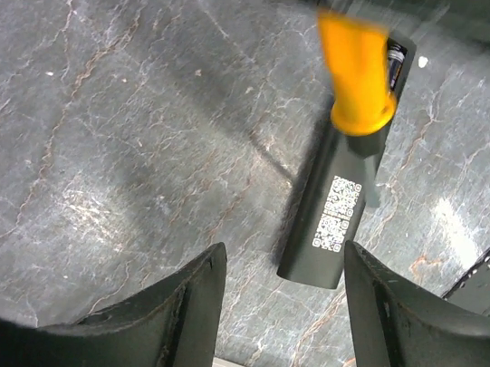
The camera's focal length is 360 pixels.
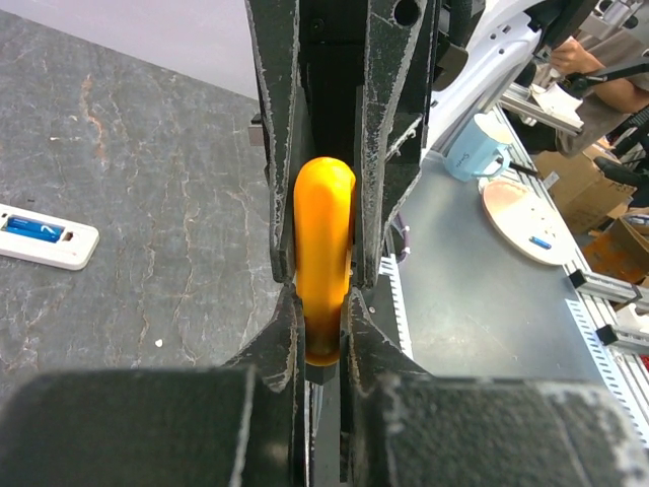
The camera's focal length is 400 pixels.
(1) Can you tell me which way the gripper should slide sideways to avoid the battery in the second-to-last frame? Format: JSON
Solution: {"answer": "left"}
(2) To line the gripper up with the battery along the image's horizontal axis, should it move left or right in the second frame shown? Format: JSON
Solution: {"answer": "left"}
